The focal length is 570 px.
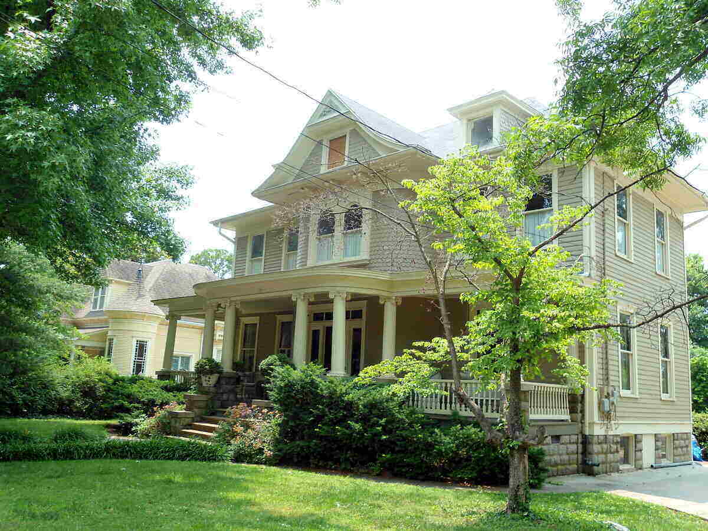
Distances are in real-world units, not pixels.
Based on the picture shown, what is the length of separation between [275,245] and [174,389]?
578cm

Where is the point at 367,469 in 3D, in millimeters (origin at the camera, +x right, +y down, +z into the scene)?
(263, 3874, 10812)

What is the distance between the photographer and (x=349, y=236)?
54.9 feet

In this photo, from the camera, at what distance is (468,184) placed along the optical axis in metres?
7.93

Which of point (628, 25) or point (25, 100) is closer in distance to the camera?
point (628, 25)

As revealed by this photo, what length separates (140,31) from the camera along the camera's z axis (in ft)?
29.6

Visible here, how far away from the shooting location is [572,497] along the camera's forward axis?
29.4ft

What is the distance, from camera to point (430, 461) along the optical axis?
1019cm

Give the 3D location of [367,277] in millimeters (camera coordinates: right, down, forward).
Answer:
(335, 278, 13758)

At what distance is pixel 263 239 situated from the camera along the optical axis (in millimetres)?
20422

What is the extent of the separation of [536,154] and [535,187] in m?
0.79

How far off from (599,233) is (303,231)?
28.0 feet

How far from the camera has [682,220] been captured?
1777 centimetres

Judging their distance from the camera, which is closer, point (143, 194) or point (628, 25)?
point (628, 25)

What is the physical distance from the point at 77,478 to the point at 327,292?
25.5 feet

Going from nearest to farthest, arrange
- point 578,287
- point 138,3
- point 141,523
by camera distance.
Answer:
1. point 141,523
2. point 578,287
3. point 138,3

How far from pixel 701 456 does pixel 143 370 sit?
24.6 m

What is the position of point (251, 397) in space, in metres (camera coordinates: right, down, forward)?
(-2.91, 3.73, 16.11)

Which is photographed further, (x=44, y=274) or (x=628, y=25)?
(x=44, y=274)

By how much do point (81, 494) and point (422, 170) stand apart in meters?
11.7

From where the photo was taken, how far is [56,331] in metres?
18.4

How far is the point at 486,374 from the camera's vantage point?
7.49 metres

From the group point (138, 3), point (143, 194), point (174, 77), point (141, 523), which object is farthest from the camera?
point (143, 194)
